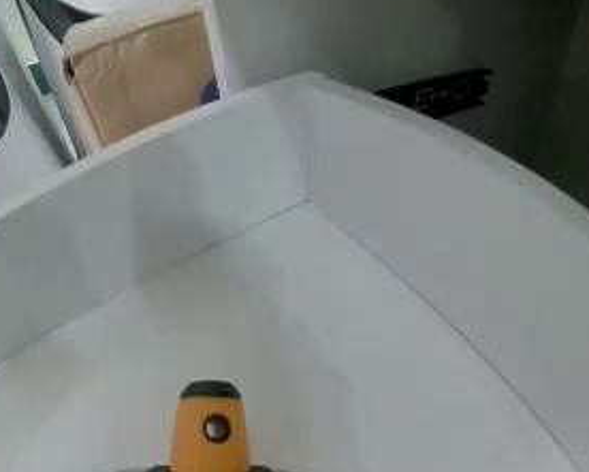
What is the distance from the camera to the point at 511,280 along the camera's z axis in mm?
118

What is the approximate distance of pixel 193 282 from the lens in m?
0.173

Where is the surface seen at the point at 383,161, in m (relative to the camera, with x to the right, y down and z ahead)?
(0.041, -0.035, 0.155)

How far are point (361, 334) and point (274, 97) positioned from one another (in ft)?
0.413

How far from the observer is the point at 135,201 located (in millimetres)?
149

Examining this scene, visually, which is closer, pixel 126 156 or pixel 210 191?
pixel 126 156

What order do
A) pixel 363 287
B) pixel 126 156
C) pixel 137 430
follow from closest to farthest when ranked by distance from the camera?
pixel 137 430 → pixel 126 156 → pixel 363 287

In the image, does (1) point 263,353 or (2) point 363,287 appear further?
(2) point 363,287

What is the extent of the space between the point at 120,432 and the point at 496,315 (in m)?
0.174

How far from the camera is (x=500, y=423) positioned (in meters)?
0.120

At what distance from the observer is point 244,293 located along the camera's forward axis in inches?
6.61

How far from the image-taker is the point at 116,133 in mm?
253

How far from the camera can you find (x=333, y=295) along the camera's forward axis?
0.549ft

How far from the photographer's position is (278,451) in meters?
0.113

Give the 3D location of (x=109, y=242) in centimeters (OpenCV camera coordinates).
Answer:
(-9.4, 0.0, 15.0)

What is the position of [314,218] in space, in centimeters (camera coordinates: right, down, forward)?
(1.3, -1.1, 20.6)

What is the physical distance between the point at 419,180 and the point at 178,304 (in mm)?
131

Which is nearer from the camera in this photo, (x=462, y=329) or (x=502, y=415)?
(x=502, y=415)

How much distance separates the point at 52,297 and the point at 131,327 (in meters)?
0.048

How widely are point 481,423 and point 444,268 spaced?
6.9 centimetres

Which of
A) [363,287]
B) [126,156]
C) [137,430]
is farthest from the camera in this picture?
[363,287]

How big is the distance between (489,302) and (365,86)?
16.9 centimetres

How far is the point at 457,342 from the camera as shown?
0.148 metres
